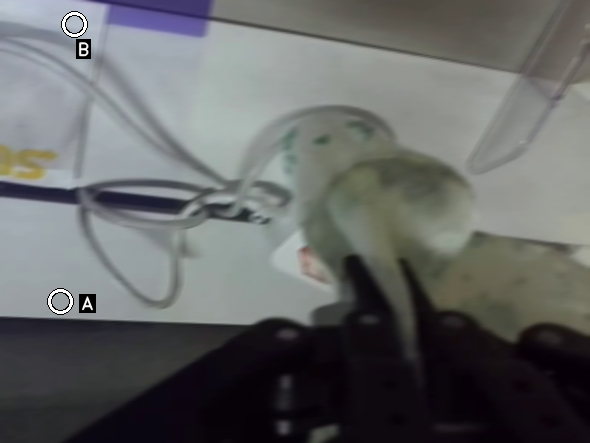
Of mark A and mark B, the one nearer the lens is mark B.
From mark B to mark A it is 29 cm.
